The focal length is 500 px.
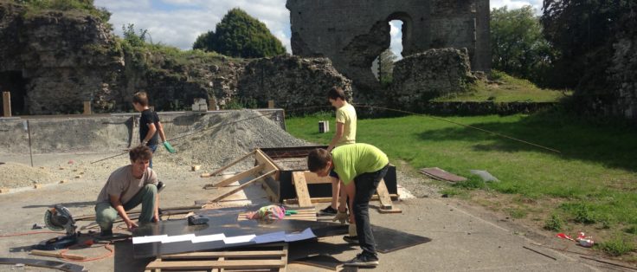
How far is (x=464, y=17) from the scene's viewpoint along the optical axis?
2803 cm

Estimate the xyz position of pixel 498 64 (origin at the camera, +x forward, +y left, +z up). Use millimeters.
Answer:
(46500, -16765, 6665)

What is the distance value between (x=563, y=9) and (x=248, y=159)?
22662mm

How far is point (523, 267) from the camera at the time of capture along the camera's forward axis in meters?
4.84

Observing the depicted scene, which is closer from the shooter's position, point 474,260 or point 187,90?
point 474,260

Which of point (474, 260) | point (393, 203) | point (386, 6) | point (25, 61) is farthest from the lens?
point (386, 6)

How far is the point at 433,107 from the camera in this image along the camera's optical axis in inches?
880

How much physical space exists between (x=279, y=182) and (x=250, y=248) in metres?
2.45

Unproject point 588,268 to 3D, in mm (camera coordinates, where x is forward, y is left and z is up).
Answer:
(4785, -2598, -1276)

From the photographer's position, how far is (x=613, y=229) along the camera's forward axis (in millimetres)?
5949

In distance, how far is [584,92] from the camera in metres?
15.7

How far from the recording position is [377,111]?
78.1ft

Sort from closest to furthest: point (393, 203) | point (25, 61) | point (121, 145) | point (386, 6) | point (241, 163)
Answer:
point (393, 203) → point (241, 163) → point (121, 145) → point (25, 61) → point (386, 6)

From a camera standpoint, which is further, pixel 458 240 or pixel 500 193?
pixel 500 193

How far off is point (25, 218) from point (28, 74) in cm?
1766

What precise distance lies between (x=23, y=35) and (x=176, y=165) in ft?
47.4

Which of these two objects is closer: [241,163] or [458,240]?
[458,240]

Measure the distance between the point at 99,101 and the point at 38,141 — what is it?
804 centimetres

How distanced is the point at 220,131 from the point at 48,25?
12680 mm

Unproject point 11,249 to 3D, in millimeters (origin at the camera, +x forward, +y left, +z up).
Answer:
(5496, 3385, -1246)

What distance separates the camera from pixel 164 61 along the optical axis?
2334 centimetres

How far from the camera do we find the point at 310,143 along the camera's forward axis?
13680 millimetres

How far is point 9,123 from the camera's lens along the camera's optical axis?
1456cm
